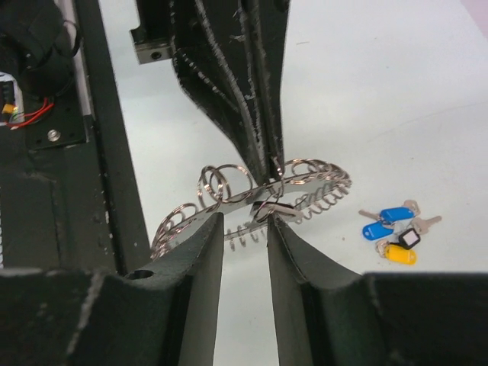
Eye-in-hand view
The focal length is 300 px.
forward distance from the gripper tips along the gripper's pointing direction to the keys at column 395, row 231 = 5 inches
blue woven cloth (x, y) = not in frame
